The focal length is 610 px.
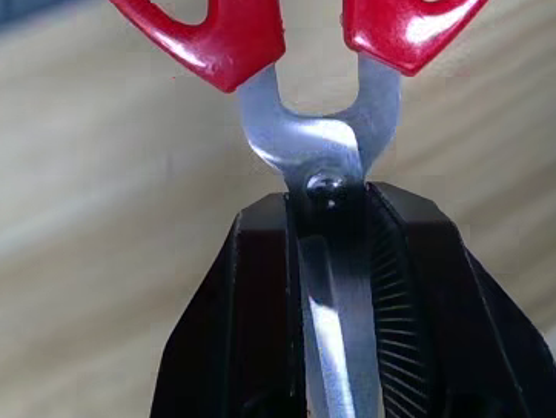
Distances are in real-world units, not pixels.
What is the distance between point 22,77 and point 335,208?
0.733 feet

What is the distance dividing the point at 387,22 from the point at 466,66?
0.22 metres

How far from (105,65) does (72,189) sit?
63 mm

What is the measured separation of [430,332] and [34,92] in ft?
0.81

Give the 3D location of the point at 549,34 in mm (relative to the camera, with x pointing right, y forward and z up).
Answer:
(140, 303, 90)

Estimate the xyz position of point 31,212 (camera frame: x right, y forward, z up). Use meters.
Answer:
(-0.103, 0.251, -0.001)

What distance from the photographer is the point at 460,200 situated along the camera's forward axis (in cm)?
26.7

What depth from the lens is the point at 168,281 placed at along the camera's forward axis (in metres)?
0.25

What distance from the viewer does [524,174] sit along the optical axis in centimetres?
27.4

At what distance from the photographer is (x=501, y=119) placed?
28.3cm

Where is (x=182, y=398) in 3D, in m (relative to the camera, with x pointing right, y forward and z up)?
(-0.010, 0.065, -0.020)

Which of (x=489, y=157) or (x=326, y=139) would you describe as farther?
(x=489, y=157)

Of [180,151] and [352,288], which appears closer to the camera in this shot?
[352,288]

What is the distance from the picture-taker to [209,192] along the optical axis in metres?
0.26

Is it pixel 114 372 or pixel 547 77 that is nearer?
pixel 114 372

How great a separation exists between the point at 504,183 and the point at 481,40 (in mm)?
78

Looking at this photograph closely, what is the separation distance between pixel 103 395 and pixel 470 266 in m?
0.19

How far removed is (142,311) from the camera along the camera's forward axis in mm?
242

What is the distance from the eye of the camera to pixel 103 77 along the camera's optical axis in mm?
274

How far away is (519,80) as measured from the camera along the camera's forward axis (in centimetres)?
29.1

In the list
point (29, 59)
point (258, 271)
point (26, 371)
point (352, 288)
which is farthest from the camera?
point (29, 59)

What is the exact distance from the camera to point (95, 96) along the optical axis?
0.888 feet

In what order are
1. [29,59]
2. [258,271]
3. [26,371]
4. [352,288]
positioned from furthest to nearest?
1. [29,59]
2. [26,371]
3. [352,288]
4. [258,271]
